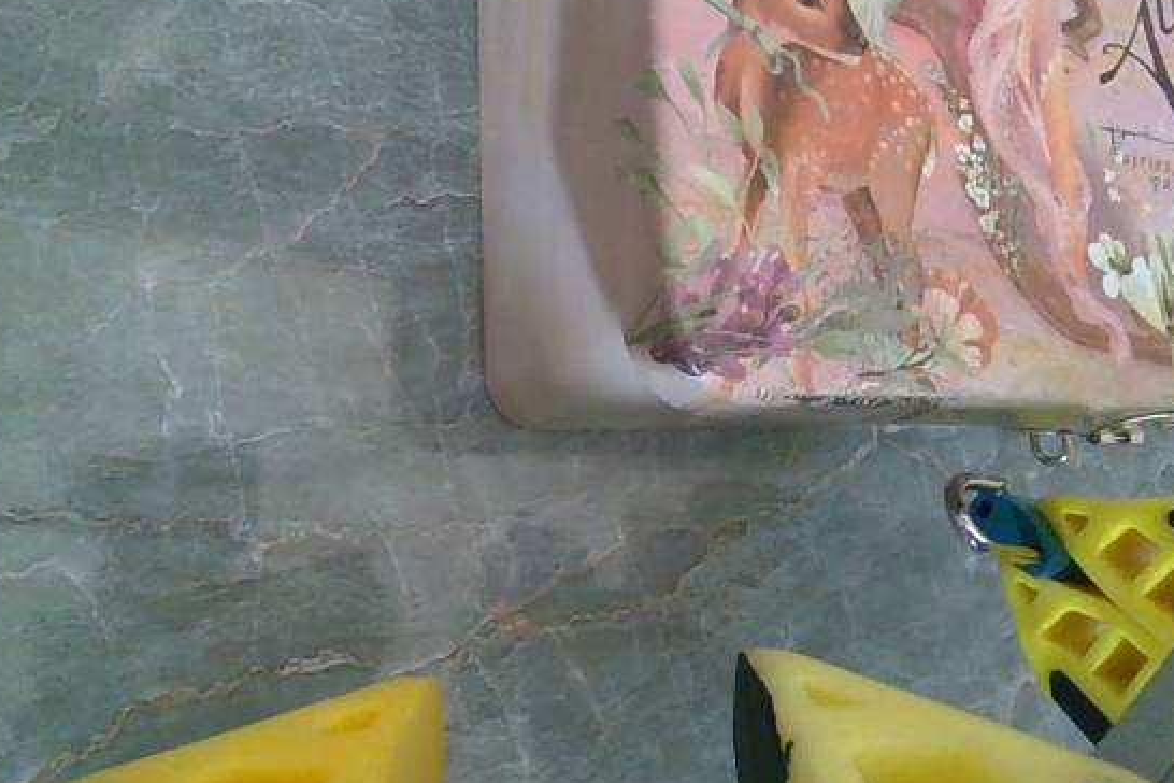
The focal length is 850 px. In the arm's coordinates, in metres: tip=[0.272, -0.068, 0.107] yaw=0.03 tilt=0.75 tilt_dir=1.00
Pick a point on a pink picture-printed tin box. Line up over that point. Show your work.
Pink picture-printed tin box: pixel (856, 143)
Where the gripper would land: (379, 607)
Offset right in the picture ≈ 0.057 m
Offset up in the picture ≈ 0.079 m
Picture right, in the arm's axes = (cos(yaw), sin(yaw)) = (cos(0.03), sin(0.03)) = (1.000, 0.030)
Picture up, in the arm's axes = (-sin(yaw), cos(yaw)) = (-0.030, 1.000)
Move = offset right * picture right + offset up * picture up = 0.057 * (1.000, 0.030) + 0.079 * (-0.030, 1.000) = (0.055, 0.081) m
Goal = tip + move = (0.272, -0.068) + (0.055, 0.081) = (0.327, 0.013) m
Length of the move = sqrt(0.055^2 + 0.081^2) = 0.098 m
Lined up before the move (within 0.02 m)? 0.098 >= 0.02, so no
